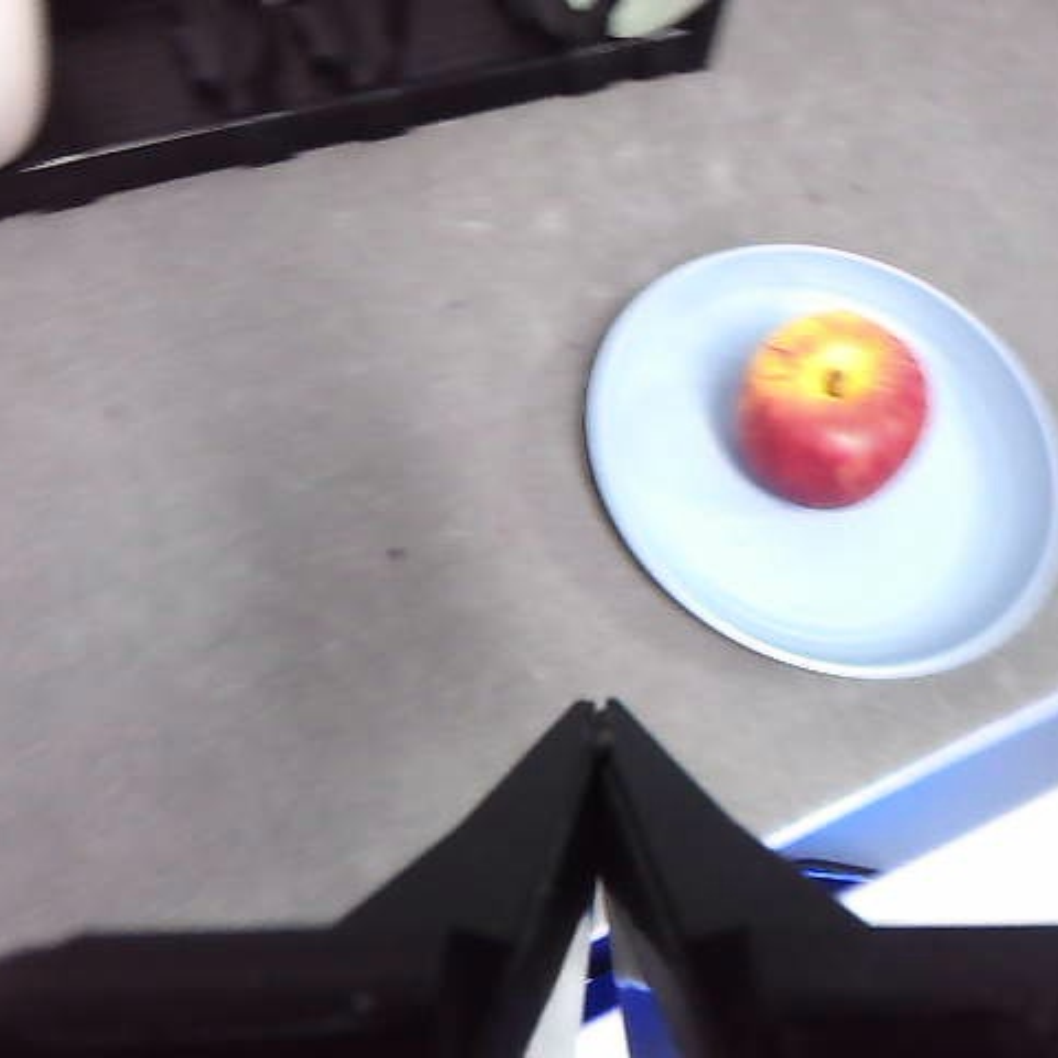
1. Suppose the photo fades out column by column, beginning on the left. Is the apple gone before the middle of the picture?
no
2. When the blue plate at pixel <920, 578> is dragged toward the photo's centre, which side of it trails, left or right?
right
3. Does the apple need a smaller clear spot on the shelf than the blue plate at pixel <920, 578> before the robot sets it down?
yes
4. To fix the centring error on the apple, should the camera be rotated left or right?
right
